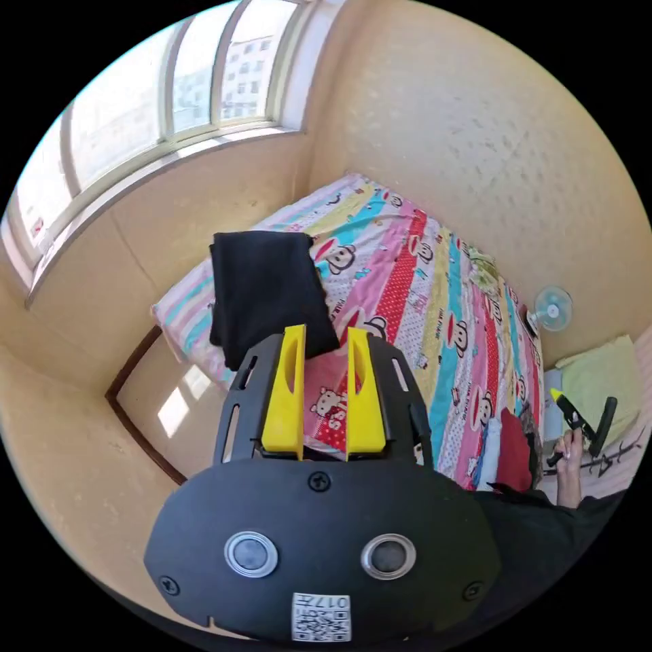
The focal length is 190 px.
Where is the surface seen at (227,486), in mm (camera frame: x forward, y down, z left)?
(42, 46, 30)

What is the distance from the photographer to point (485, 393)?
0.69 meters

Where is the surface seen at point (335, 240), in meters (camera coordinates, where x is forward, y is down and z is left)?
(0.808, -0.418, -0.030)

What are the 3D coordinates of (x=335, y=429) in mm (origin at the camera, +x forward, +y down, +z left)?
(488, 263, -20)

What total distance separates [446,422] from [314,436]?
0.49 m

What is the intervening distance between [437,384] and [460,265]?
893mm

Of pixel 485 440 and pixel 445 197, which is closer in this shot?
pixel 485 440

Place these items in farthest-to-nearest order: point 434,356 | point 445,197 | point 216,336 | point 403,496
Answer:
point 445,197
point 434,356
point 216,336
point 403,496

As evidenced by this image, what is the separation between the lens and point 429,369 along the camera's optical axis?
0.65 meters

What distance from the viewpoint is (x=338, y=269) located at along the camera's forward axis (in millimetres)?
739

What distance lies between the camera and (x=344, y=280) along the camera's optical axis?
2.385ft

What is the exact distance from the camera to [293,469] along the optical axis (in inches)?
1.91

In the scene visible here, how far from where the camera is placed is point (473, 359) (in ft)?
2.48

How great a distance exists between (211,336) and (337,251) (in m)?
0.59

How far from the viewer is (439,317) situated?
782 mm

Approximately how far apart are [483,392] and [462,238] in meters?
1.18

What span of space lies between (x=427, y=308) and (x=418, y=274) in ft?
0.65

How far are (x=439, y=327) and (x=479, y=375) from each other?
317 millimetres

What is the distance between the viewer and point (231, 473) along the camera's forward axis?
0.150 ft

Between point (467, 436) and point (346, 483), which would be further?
point (467, 436)

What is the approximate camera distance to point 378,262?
2.668ft

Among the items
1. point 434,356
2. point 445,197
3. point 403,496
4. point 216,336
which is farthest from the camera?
point 445,197
